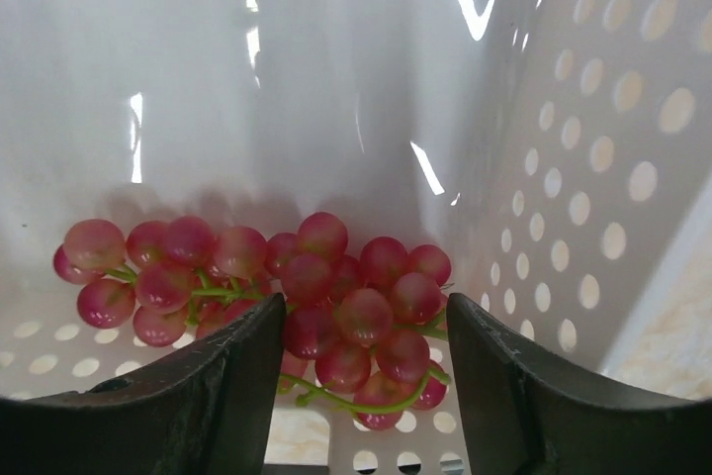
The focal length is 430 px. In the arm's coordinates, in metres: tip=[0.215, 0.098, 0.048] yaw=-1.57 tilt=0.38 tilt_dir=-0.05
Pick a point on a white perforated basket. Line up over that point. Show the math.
White perforated basket: at (527, 131)
Spot straight below the gripper: (366, 299)
Error right in the picture: about 0.055 m
Error up in the picture: about 0.053 m
Picture right, in the arm's axes = (cos(yaw), sin(yaw)) = (cos(-1.57), sin(-1.57)) = (0.001, -1.000)
Picture up, in the arm's axes = (-sin(yaw), cos(yaw)) = (1.000, 0.001)
Move = error right * picture right + error up * picture up = 0.055 * (0.001, -1.000) + 0.053 * (1.000, 0.001) = (0.053, -0.055) m
Target = tip + move = (0.215, 0.098) + (0.053, -0.055) = (0.268, 0.043) m
Distance to move = sqrt(0.053^2 + (-0.055)^2) = 0.076 m
Lined up to begin with (within 0.02 m)? 0.076 >= 0.02, so no
